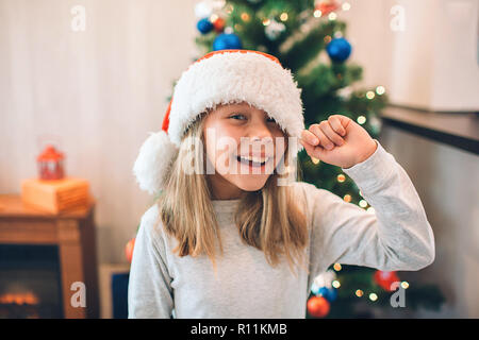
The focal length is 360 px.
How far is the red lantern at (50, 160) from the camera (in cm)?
154.9
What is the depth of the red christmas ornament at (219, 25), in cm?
126.8
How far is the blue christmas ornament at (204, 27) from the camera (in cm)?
123.9
